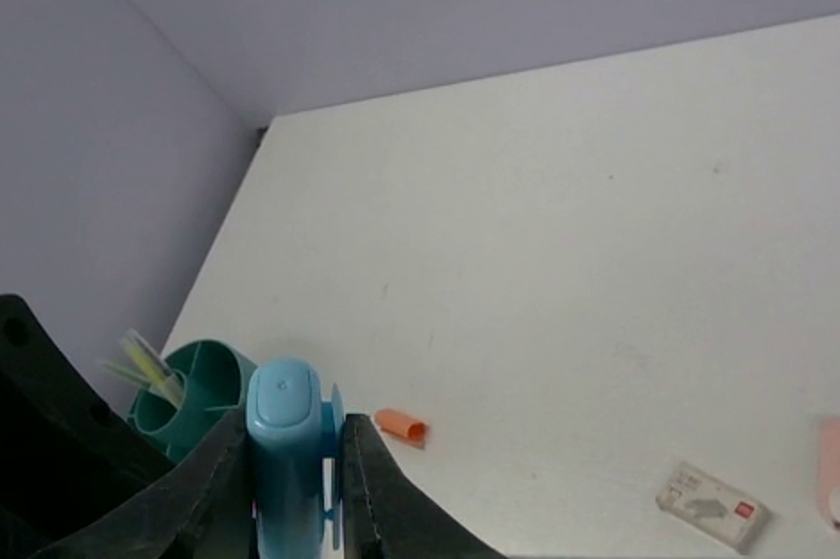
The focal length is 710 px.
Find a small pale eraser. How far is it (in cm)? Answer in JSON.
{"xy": [729, 516], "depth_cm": 41.8}
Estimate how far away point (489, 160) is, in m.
0.69
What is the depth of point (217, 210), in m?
0.98
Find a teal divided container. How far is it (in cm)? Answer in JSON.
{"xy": [215, 373], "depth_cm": 67.1}
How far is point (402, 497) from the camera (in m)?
0.10
